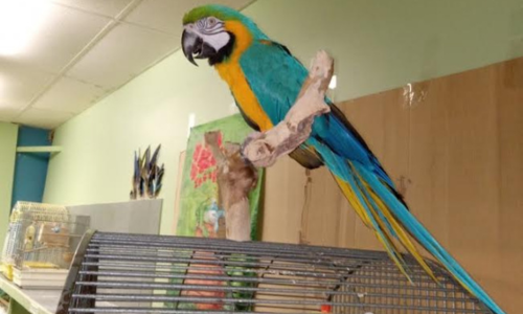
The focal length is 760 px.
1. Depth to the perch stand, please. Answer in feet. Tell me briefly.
Somewhere near 5 ft.
